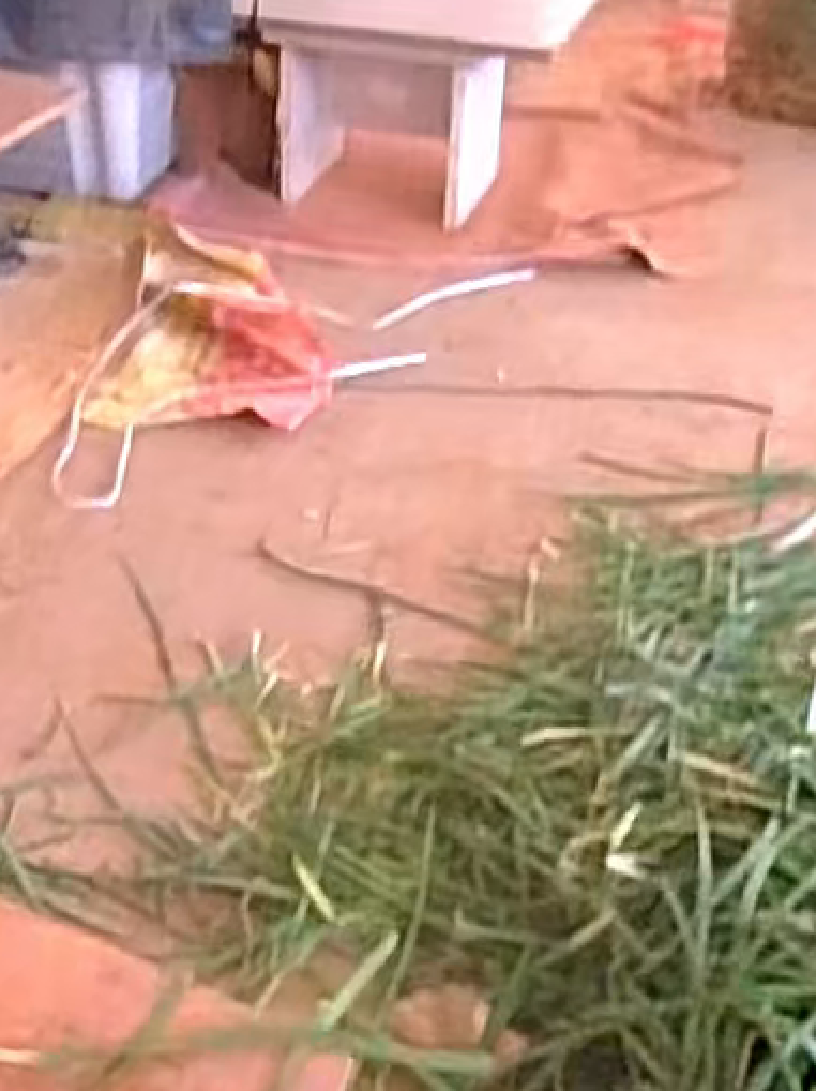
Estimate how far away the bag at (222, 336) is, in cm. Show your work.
Edges: (88, 387), (331, 387)
Actual span ≈ 30.6 cm
Span in pixels = 331 - 88 = 243 px
Focal length ≈ 1440 px
Distance = focal length * actual span / span in pixels = 1440 * 30.6 / 243 = 181.3 cm
